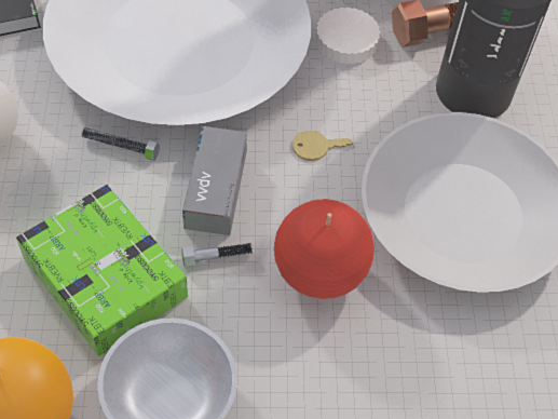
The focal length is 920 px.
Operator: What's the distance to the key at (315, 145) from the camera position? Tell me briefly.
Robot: Looks like 0.677 m.
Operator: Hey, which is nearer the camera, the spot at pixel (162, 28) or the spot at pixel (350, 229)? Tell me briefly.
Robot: The spot at pixel (350, 229) is the nearer one.
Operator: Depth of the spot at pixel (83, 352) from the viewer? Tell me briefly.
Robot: Depth: 0.581 m.
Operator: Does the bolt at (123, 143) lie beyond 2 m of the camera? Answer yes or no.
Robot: No.
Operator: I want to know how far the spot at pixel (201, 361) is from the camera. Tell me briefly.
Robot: Around 0.573 m.
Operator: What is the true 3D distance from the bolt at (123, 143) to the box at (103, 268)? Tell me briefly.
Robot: About 0.116 m.
